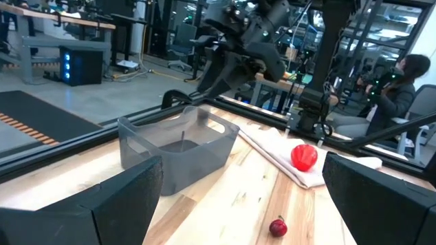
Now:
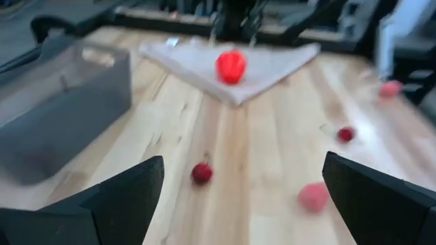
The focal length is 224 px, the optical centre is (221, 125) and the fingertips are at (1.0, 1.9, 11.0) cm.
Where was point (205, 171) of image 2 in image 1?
[281, 226]
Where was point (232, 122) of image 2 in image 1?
[302, 199]
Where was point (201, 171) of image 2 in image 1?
[278, 226]
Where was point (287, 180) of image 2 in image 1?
out of view
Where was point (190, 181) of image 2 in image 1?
[268, 231]
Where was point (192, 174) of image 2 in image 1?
[270, 227]
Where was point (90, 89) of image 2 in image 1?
[209, 146]
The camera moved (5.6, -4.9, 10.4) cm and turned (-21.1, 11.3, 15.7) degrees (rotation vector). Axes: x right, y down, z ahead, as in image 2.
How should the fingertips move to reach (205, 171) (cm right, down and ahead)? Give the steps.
Match in image 1: (281, 226)
Lens distortion: small
With the camera's turn undone = (281, 226) rotated by (21.1, -11.3, -15.7) degrees = (244, 125)
Shift in y = 125 - 171 = -46 px
Pixels from centre = 125 - 125 = 0 px
Depth = (focal length × move down - pixels from centre × move ahead) / shift = (224 × (-4.9) - 0 × 10.4) / (-46) = (-1097.6 - 0) / (-46) = -1097.6 / (-46) = 23.9 cm
Right of the camera = (x - centre x) × depth / focal length = (205 - 221) × 23.9 / 224 = -1.7 cm
Down from the camera = (y - centre y) × depth / focal length = (171 - 125) × 23.9 / 224 = 4.9 cm
From the fingertips = (right, down, depth) - fingertips = (-1.7, 4.9, 23.9) - (1.0, 1.9, 11.0) = (-2.7, 3.0, 12.9) cm
Between the fingers? no
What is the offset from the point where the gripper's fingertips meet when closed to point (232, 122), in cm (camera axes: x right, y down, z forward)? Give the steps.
Match in image 1: (302, 199)
Lens distortion: small
With the camera's turn undone = (302, 199) rotated by (21.1, -11.3, -15.7) degrees = (258, 97)
Shift in x = 258 - 232 = 26 px
Pixels from centre = 258 - 221 = 37 px
Depth = (focal length × move right - pixels from centre × move ahead) / shift = (224 × 5.6 - 37 × 10.4) / 26 = (1254.4 - 384.8) / 26 = 869.6 / 26 = 33.4 cm
Right of the camera = (x - centre x) × depth / focal length = (232 - 221) × 33.4 / 224 = 1.6 cm
Down from the camera = (y - centre y) × depth / focal length = (122 - 125) × 33.4 / 224 = -0.4 cm
From the fingertips = (right, down, depth) - fingertips = (1.6, -0.4, 33.4) - (1.0, 1.9, 11.0) = (0.6, -2.3, 22.4) cm
Between the fingers? no
